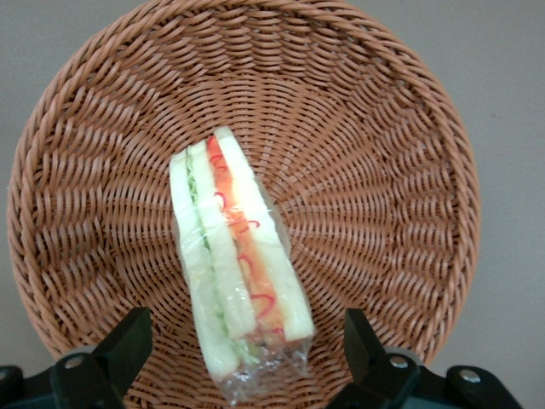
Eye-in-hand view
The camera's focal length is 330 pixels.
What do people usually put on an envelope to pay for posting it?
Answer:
A postage stamp
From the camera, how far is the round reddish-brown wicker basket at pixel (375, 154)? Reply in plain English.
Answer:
Roughly 25.0 centimetres from the viewpoint.
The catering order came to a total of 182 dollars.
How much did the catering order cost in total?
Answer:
The catering order cost 182 dollars.
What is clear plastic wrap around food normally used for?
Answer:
Keeping food fresh and clean
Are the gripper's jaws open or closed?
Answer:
The gripper is open, with a wide gap between its two jaws.
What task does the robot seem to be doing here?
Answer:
It seems to be picking up or placing a wrapped sandwich in a wicker basket.
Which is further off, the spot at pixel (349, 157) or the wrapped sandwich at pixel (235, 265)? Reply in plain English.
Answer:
The spot at pixel (349, 157) is deeper.
